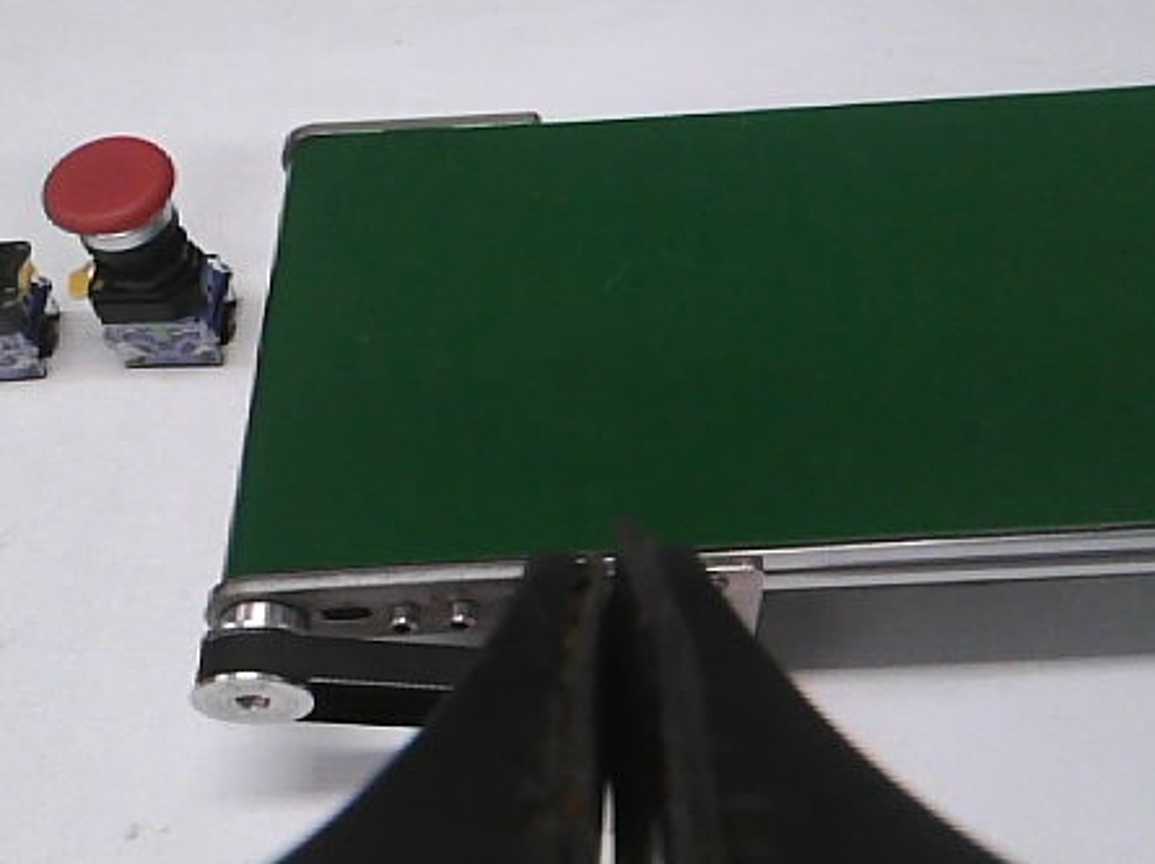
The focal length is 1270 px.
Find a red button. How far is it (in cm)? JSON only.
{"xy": [110, 185], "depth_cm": 37.6}
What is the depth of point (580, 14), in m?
0.54
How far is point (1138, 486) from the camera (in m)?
0.31
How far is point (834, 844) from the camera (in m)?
0.07
